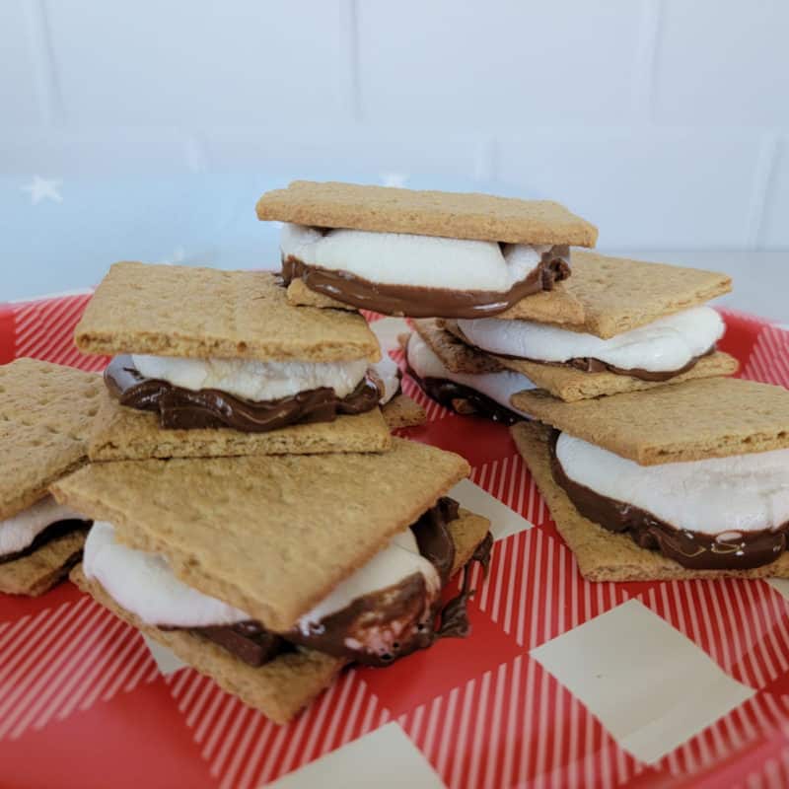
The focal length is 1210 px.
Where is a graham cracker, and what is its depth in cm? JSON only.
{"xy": [284, 670], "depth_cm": 23.0}
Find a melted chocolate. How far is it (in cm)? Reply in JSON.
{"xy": [375, 609], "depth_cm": 23.0}
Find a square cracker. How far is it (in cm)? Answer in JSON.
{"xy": [264, 518], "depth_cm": 23.6}
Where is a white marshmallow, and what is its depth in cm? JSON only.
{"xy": [412, 257], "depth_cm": 27.1}
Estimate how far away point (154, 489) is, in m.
0.245
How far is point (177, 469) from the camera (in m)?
0.254
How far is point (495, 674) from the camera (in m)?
0.238
